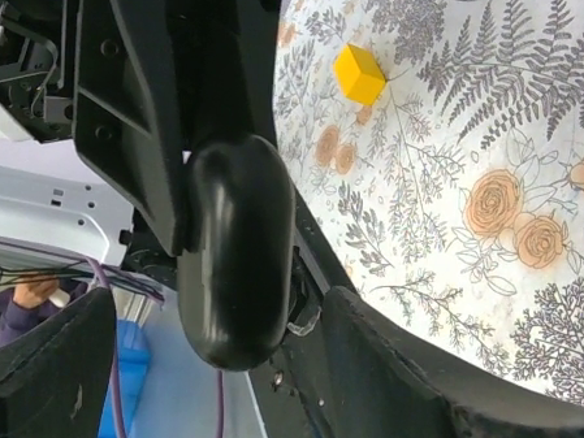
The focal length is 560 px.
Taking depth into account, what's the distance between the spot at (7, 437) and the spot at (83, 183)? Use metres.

0.443 metres.

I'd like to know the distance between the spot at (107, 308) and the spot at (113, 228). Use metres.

0.360 metres.

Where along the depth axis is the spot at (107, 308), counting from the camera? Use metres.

0.128 metres.

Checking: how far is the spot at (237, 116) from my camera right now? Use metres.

0.174 metres.

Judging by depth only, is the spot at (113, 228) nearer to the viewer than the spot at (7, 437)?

No.

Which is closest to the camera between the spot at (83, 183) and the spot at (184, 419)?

The spot at (83, 183).

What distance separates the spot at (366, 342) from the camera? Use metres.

0.103 metres.

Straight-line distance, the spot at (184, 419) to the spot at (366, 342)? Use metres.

0.624 metres.

